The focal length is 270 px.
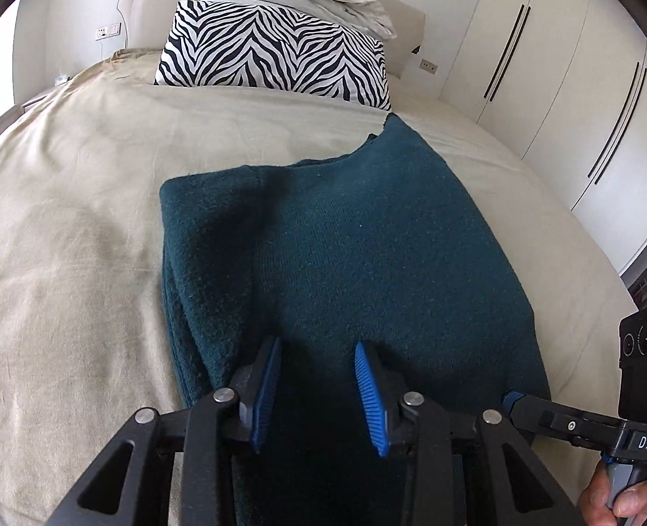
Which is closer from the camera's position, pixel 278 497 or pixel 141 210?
pixel 278 497

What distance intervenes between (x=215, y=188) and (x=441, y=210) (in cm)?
13.7

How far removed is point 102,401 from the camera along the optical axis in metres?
0.078

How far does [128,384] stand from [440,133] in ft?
2.288

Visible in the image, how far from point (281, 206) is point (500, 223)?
31.4cm

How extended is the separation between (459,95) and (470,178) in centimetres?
193.8

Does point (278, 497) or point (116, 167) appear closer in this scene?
point (278, 497)

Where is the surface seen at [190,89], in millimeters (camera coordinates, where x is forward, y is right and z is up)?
(387, -244, 328)

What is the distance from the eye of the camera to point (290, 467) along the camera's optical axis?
0.079 meters

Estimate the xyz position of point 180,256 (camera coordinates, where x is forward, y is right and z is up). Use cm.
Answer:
(11.1, -6.5, 0.3)

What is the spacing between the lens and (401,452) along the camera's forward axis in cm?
5.8

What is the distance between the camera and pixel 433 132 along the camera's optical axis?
1.745 ft

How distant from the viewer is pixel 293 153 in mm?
264

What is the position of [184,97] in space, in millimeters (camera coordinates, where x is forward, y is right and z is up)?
(346, -226, 279)

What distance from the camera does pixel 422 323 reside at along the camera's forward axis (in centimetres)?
12.3

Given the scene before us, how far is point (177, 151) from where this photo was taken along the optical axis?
22.2cm

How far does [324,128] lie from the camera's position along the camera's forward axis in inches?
13.65

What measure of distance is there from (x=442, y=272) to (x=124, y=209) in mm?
216

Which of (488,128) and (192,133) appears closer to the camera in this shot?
(192,133)

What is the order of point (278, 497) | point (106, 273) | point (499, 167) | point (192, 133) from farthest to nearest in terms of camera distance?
point (499, 167), point (192, 133), point (106, 273), point (278, 497)

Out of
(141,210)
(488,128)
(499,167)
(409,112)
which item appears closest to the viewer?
(141,210)

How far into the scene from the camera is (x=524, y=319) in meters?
0.133

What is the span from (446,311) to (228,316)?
10.4 centimetres
